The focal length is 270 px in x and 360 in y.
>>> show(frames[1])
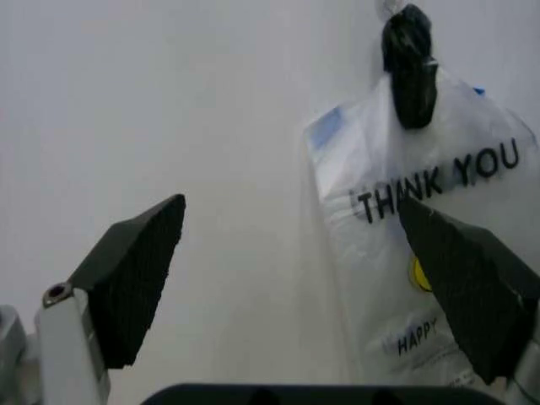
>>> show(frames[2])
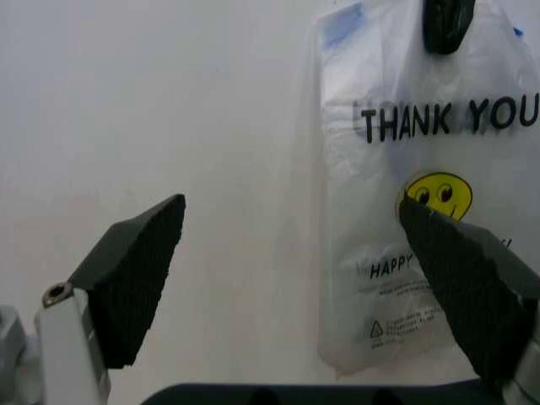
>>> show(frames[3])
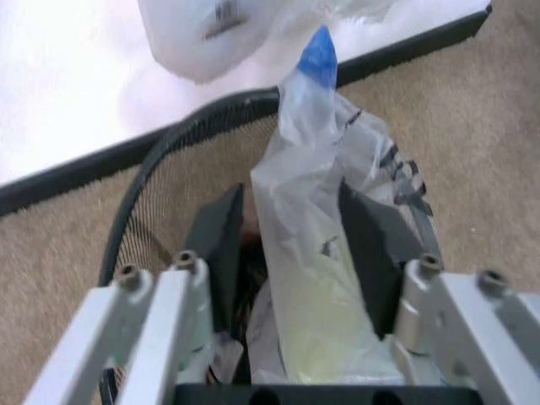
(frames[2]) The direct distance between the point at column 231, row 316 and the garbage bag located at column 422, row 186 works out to 27.8 centimetres.
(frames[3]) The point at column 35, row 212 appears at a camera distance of 44.3 centimetres.
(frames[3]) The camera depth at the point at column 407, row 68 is 59.6 centimetres.
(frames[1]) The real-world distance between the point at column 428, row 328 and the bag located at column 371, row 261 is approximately 10.2 centimetres.
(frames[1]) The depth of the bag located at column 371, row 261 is 33.4 centimetres.
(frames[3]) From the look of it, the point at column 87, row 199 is 45.9 centimetres from the camera.
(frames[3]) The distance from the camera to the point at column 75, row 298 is 41.7 centimetres.
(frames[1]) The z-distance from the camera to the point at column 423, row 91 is 35.7 centimetres.
